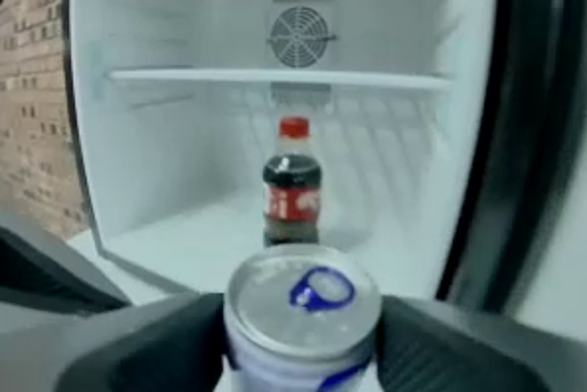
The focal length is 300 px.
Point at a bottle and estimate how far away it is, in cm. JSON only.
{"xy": [291, 175], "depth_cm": 27.8}
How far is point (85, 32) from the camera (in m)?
0.27
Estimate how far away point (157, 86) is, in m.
0.38
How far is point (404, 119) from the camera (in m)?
0.37
